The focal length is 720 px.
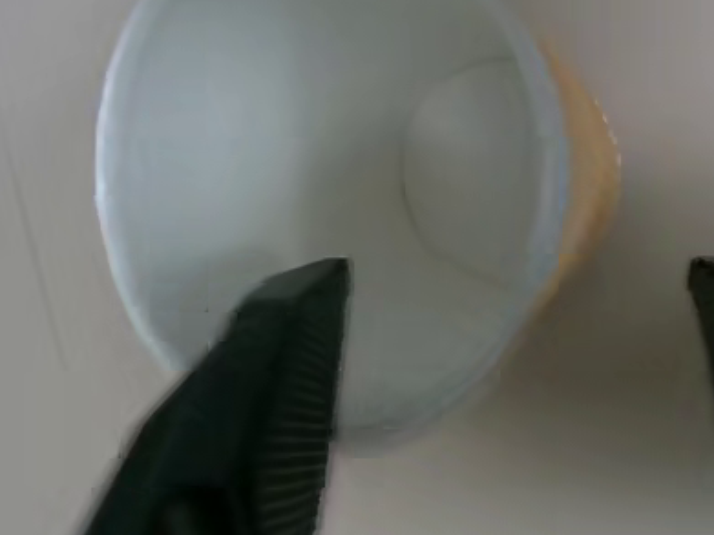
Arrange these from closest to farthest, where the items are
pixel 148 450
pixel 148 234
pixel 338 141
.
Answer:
pixel 148 450
pixel 148 234
pixel 338 141

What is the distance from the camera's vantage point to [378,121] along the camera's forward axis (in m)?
0.147

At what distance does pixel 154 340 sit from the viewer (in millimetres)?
104

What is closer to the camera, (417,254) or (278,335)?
(278,335)

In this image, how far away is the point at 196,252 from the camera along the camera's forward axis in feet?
0.396

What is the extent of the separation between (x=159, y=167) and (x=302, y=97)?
0.097 feet

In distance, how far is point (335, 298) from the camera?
0.111 metres

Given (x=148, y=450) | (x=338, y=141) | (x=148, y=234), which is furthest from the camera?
(x=338, y=141)

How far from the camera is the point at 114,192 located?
11.3 centimetres

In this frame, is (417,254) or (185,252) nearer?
(185,252)

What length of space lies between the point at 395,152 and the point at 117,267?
0.068m

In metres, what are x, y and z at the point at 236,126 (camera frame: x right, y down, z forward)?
(-0.021, -0.025, 0.127)

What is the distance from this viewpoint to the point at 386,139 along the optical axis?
152mm

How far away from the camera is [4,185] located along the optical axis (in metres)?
0.253

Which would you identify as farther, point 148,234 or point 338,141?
point 338,141

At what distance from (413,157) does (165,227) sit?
6.1 cm

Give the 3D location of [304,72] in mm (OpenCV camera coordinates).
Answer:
(-9, -35, 130)

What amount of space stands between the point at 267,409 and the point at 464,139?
3.73 inches

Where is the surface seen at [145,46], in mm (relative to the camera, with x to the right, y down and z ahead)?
(-32, -34, 113)

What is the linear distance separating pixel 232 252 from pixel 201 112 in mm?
24

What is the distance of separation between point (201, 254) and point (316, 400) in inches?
1.61

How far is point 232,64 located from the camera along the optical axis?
121 millimetres

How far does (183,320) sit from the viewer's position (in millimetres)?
111
